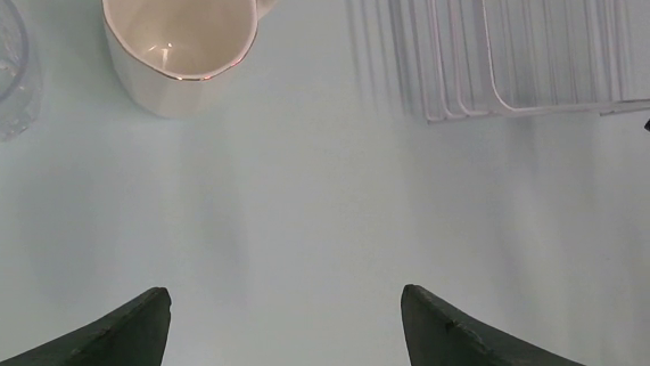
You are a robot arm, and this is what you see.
Question: If we only count the gripper's forward direction, how far is the cream mug at pixel (180, 22) from the fingertips? Use a full sentence.
Answer: Depth-wise, along the approach, the cream mug at pixel (180, 22) lies in front of the fingers by 242mm.

Question: Should the hand be moved left or right to match up with the cream mug at pixel (180, 22)? Use a full sentence.
Answer: Relative to the gripper, the cream mug at pixel (180, 22) is on the left.

